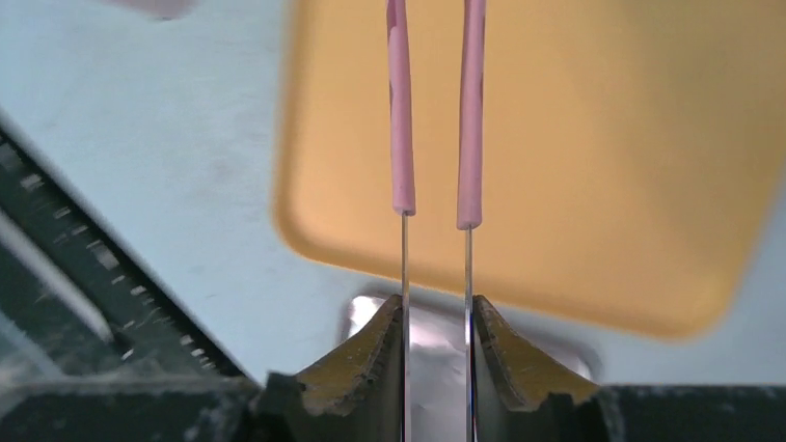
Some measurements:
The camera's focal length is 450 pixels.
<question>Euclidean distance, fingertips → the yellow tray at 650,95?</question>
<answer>That's about 20.5 cm.</answer>
